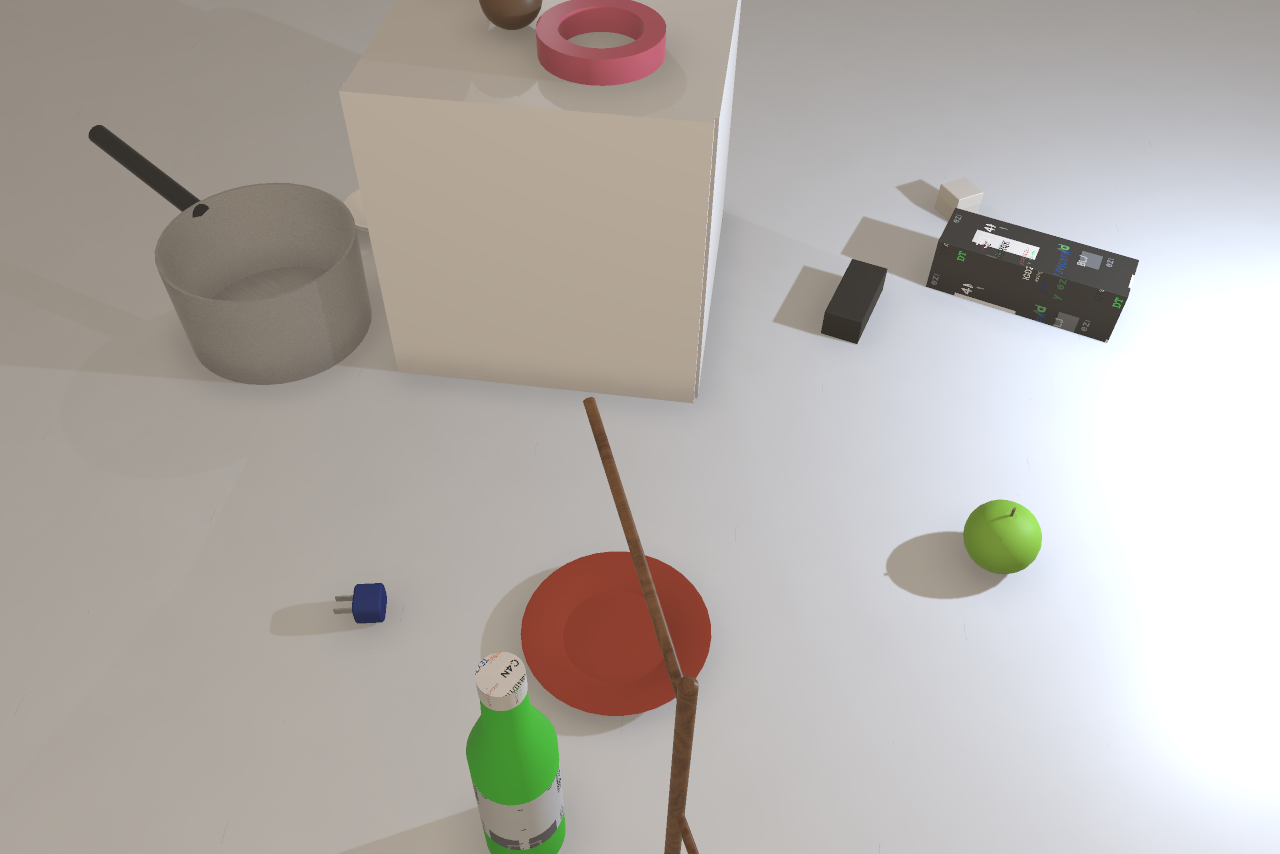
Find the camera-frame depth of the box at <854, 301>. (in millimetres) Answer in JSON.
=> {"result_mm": 1168}
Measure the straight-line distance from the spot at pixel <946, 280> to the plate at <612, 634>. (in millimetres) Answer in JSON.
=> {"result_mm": 594}
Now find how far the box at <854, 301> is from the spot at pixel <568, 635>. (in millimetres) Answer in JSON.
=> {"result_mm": 504}
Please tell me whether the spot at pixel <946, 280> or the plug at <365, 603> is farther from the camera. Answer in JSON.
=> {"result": "spot at pixel <946, 280>"}
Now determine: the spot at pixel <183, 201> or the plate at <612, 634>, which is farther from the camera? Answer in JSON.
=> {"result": "spot at pixel <183, 201>"}
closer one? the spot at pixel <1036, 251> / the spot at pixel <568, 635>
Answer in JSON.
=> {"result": "spot at pixel <568, 635>"}
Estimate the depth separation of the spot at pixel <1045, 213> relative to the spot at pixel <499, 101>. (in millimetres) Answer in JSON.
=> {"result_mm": 457}
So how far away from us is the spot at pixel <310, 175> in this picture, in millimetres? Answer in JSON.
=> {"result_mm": 1371}
